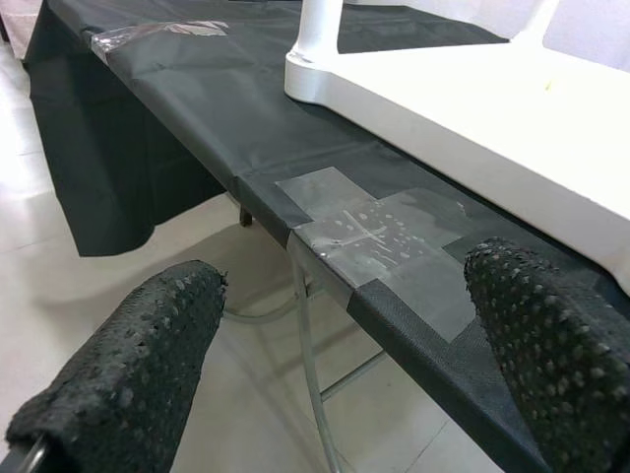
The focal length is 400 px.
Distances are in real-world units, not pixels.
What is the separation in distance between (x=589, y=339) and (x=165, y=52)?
20.90 inches

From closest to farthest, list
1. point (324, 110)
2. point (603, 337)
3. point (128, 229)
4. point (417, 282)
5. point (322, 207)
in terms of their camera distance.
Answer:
point (603, 337) < point (417, 282) < point (322, 207) < point (324, 110) < point (128, 229)

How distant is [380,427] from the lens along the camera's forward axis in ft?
2.914

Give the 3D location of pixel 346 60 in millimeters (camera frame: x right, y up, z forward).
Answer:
(26, 197, 453)

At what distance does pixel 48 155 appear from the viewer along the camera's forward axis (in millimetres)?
738

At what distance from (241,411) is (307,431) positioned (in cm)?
14.9

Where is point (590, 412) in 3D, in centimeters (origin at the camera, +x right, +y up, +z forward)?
(4.1, -2.7, 6.2)

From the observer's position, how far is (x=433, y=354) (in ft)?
0.662

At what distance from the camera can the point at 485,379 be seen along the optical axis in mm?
189

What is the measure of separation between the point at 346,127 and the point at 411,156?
0.243ft

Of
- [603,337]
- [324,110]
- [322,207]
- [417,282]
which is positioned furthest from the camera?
[324,110]

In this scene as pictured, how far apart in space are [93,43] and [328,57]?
31.3 centimetres

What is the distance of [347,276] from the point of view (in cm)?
23.8

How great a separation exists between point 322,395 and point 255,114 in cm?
72.1

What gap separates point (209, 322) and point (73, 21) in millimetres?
637

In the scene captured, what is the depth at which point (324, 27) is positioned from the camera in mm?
398

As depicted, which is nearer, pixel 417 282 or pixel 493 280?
pixel 493 280

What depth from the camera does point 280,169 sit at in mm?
318

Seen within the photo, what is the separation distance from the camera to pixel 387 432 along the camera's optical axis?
2.890 ft

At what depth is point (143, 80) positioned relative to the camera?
41.8cm

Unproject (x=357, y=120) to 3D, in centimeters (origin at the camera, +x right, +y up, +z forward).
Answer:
(3.4, 11.5, 40.5)

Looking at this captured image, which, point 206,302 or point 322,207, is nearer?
point 206,302

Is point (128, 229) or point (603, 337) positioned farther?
point (128, 229)
